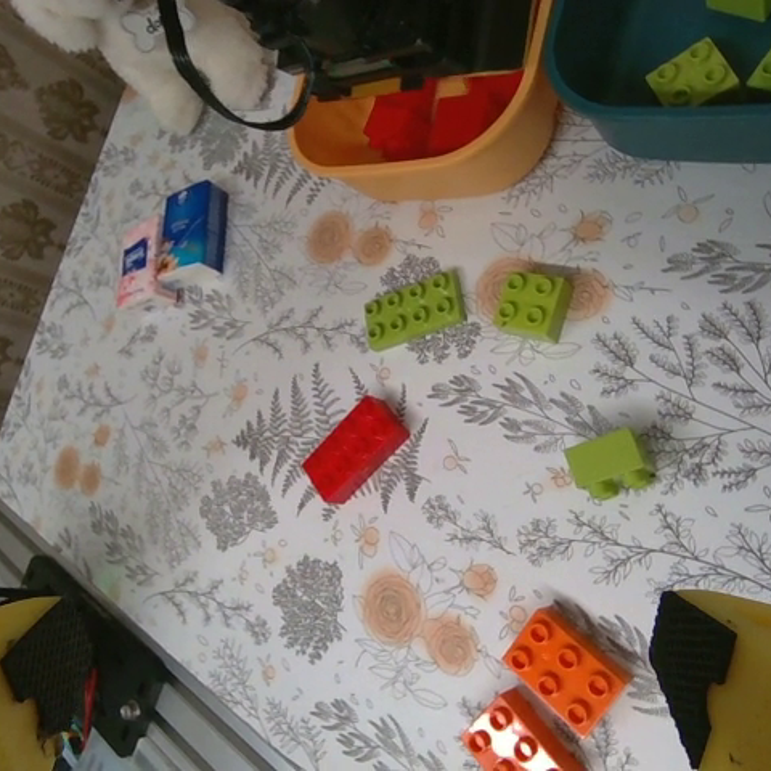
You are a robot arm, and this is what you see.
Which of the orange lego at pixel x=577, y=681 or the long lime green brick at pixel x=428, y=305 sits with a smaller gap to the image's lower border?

the orange lego

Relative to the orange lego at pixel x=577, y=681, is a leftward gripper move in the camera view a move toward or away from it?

away from

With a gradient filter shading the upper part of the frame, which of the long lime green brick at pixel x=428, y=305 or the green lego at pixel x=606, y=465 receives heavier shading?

the long lime green brick

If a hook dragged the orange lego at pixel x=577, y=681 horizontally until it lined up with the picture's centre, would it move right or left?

left

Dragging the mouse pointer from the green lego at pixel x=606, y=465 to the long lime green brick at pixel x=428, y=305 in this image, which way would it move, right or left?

left

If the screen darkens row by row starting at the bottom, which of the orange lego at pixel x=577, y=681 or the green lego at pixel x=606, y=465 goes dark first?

the orange lego

